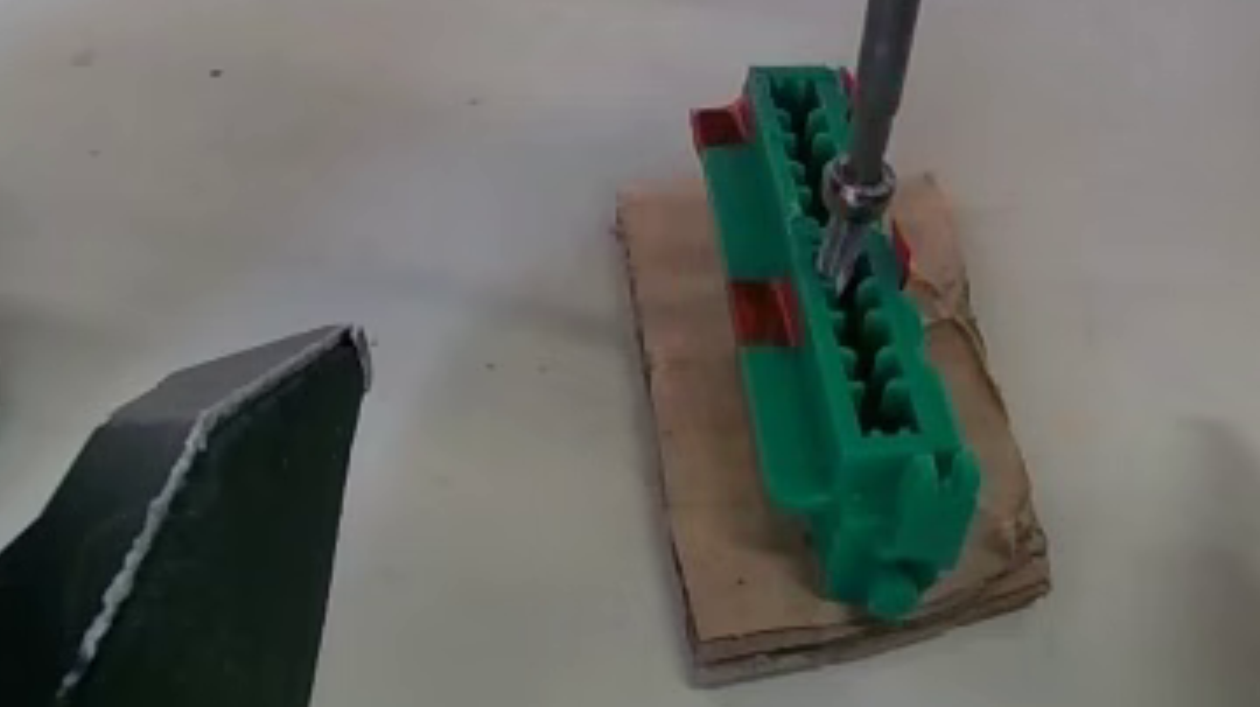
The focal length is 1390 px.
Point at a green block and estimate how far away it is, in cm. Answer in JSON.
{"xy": [862, 456], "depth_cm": 9.1}
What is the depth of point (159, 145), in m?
0.139
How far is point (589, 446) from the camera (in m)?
0.112
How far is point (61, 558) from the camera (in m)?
0.065
